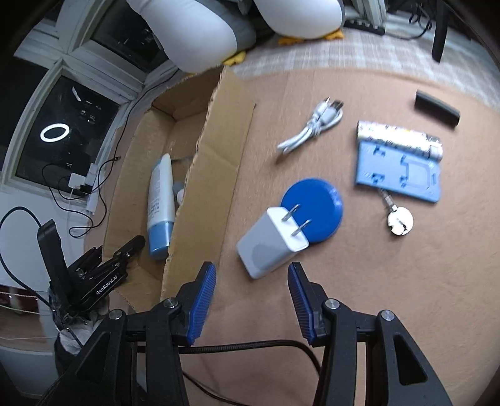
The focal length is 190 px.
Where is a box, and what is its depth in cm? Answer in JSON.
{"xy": [216, 162], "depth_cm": 15.6}
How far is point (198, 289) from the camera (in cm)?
8.8
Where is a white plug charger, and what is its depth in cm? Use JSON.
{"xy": [272, 246], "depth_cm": 12.8}
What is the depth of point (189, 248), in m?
0.14
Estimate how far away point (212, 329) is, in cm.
17.4
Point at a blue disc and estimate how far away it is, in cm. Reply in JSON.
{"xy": [316, 212], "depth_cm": 13.7}
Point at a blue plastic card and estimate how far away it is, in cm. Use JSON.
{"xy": [399, 172], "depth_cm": 11.4}
